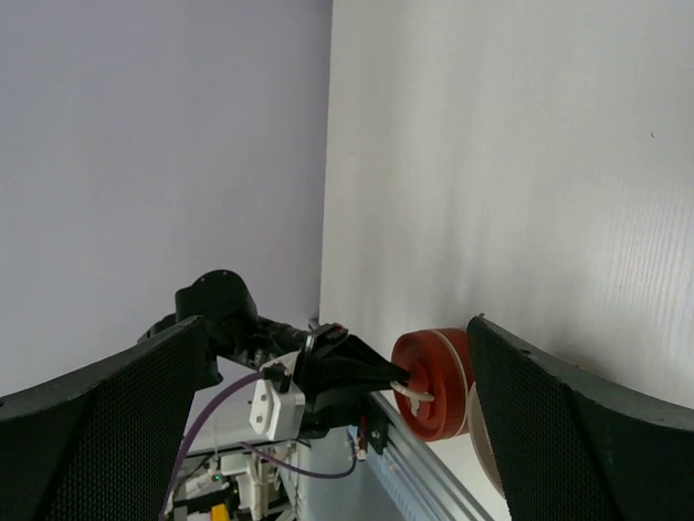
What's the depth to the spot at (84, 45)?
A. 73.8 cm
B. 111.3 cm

A

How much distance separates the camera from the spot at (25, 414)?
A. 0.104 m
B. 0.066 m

B

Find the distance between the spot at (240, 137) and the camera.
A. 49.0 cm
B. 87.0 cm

B

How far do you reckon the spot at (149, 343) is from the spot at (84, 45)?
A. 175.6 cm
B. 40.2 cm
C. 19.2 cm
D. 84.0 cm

D

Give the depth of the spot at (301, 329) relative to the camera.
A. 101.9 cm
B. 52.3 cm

A

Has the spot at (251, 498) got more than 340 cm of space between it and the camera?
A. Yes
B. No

B

